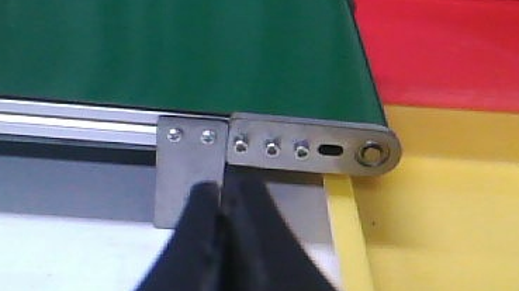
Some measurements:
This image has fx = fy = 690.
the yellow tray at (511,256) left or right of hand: Right
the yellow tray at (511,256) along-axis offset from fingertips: 0.19m
